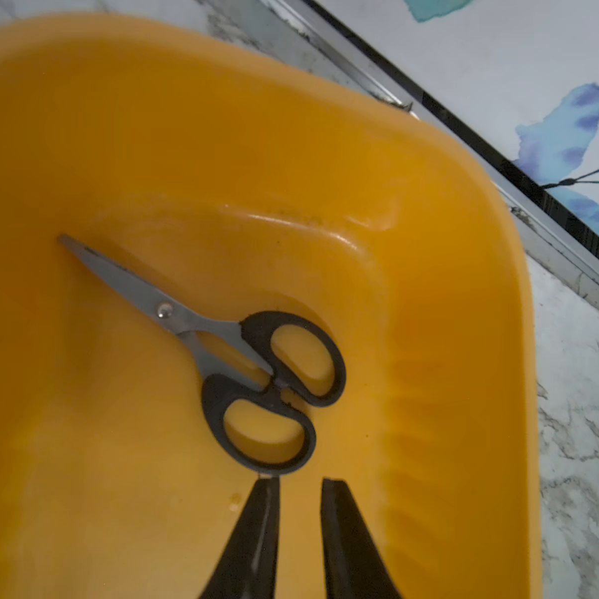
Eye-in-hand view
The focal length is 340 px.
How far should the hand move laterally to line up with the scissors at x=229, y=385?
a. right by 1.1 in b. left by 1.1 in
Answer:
b. left by 1.1 in
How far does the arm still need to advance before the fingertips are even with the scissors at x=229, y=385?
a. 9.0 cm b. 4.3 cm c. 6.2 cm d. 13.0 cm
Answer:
b. 4.3 cm
